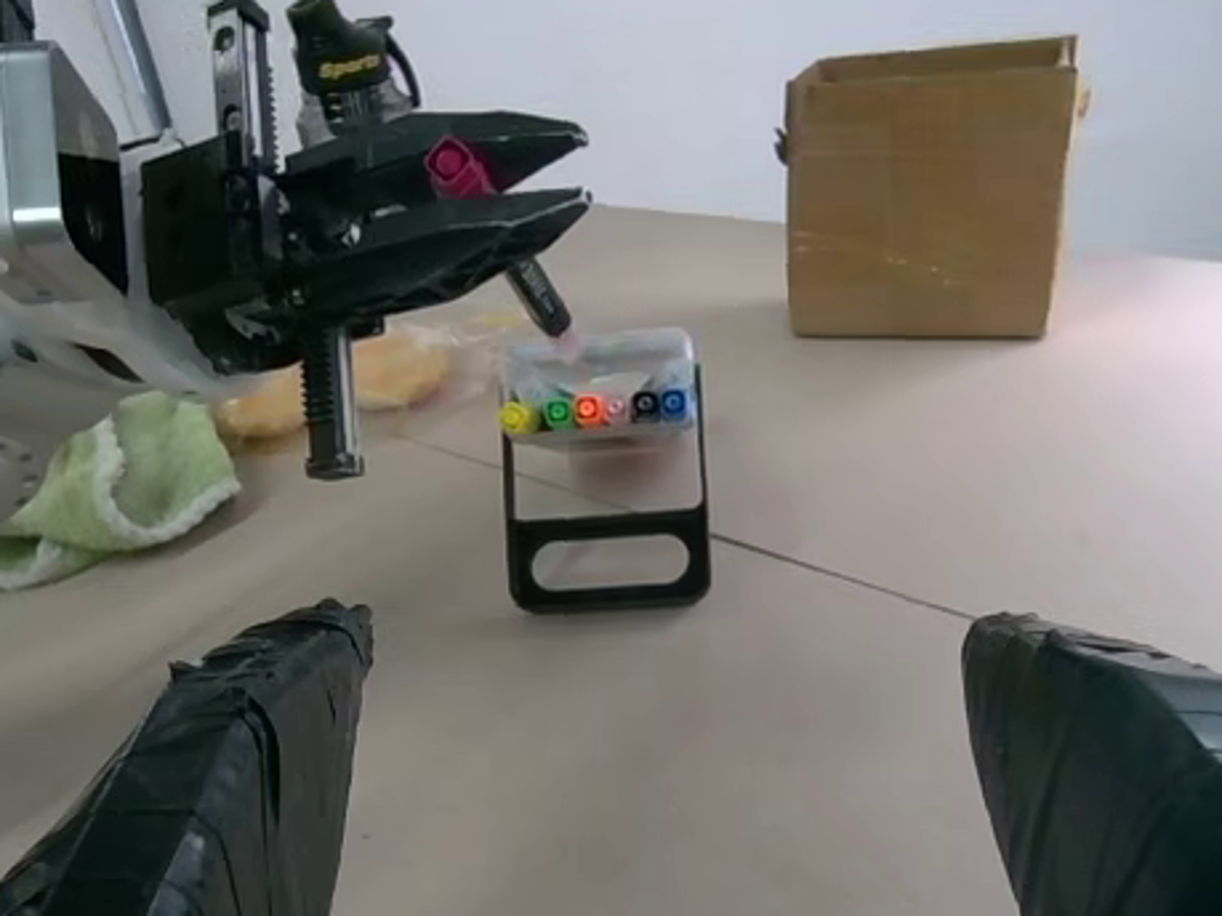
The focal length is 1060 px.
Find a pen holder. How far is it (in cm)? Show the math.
Pixel: (608, 400)
Endpoints: (597, 336), (611, 607)
Size in pixels = √((611 - 597)² + (607 - 336)²) = 271 px
Physical size ≈ 9.8 cm
Depth = focal length × physical size / size in pixels = 1060 × 9.8 / 271 = 38.3 cm
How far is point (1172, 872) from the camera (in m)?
0.07
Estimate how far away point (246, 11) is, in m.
0.26
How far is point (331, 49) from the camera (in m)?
0.30
